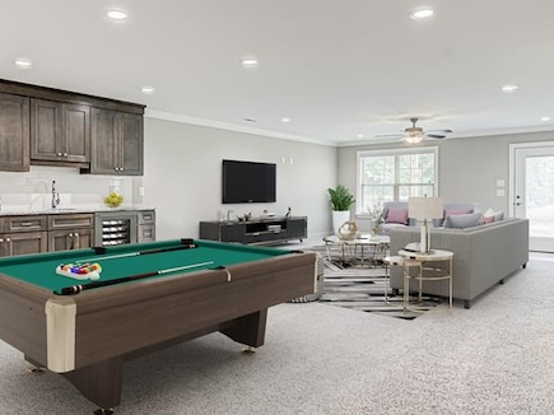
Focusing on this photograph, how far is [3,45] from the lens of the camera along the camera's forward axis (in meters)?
3.80

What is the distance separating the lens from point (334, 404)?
2.51 meters

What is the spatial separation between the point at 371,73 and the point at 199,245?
2.63m

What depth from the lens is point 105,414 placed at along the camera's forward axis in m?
2.29

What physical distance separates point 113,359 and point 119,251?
127 cm

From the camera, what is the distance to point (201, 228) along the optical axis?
7704mm

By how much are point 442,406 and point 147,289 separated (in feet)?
5.51

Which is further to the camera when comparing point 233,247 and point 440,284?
point 440,284

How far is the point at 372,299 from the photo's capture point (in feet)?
16.0

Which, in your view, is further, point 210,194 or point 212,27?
point 210,194

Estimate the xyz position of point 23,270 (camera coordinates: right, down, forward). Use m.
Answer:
(-1.48, 0.37, 2.60)

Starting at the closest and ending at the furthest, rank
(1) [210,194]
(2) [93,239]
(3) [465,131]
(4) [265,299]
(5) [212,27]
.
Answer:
(4) [265,299], (5) [212,27], (2) [93,239], (1) [210,194], (3) [465,131]

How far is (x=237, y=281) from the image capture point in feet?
8.23

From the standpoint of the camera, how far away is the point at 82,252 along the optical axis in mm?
3188

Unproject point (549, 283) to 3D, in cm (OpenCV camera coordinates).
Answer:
(335, 93, 596)

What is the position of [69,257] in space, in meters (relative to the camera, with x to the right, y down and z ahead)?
(-1.42, 0.34, 3.07)

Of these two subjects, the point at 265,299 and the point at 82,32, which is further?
the point at 82,32

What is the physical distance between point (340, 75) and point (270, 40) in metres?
1.41

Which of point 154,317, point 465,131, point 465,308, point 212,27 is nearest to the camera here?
point 154,317

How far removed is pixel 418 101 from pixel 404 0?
11.6 ft

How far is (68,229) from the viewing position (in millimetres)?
5321

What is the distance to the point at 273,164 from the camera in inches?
373

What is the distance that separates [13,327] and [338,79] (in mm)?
4216
